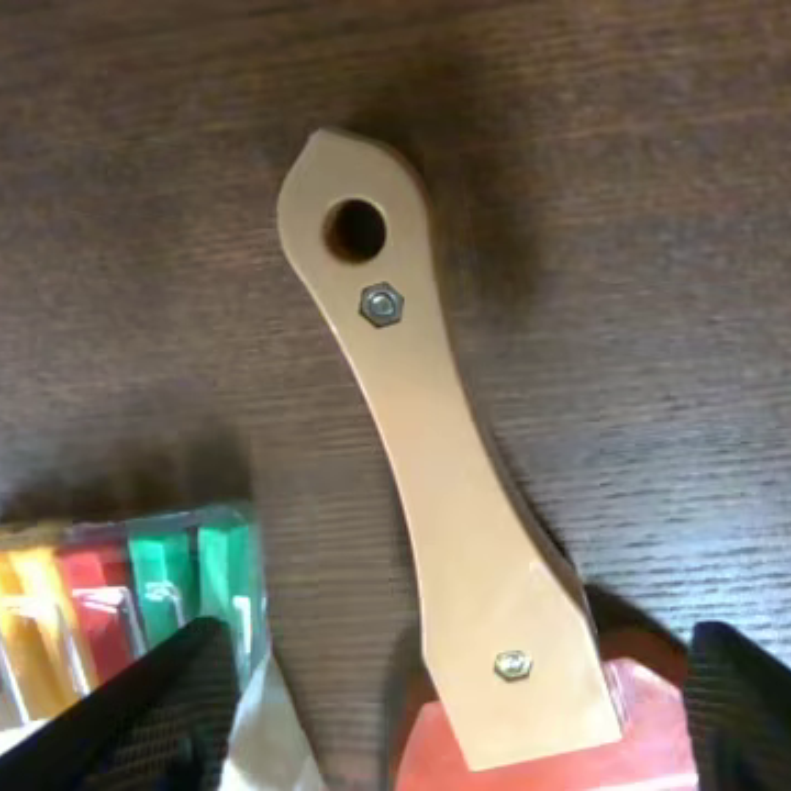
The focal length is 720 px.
The gripper's remaining advance to be level with the orange scraper is three centimetres.
For the jaws to point directly at the orange scraper, the camera frame direction is down.
